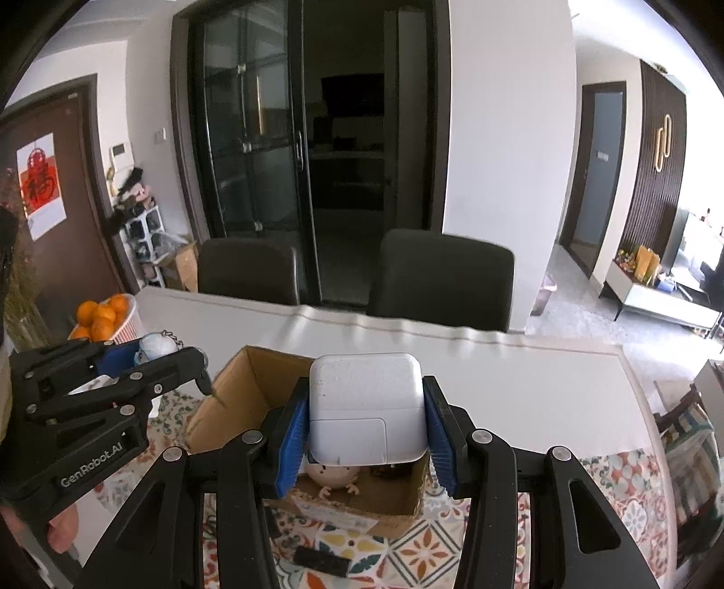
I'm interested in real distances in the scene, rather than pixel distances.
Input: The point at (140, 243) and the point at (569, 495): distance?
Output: 229.0 centimetres.
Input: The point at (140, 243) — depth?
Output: 149.0 centimetres.
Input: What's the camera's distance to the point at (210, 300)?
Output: 67.5 centimetres.
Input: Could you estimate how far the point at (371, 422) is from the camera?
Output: 9.5 centimetres.
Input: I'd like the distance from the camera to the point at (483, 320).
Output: 69.8 centimetres.
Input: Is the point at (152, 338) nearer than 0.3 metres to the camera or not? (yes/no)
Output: Yes.
